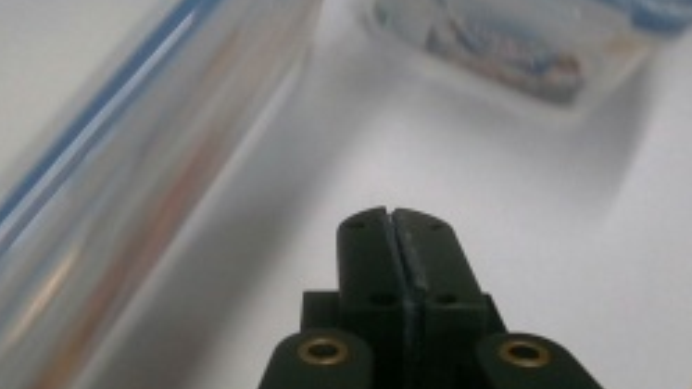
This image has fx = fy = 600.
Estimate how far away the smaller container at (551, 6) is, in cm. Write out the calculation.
True size ≈ 8.4 cm
Edge pixels: (382, 27), (690, 27)
Apparent size = 690 - 382 = 308 px
Distance = focal length × true size / apparent size = 600 × 8.4 / 308 = 16.4 cm
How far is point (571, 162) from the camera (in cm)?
19.0
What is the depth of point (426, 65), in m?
0.190
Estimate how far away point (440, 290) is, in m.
0.089
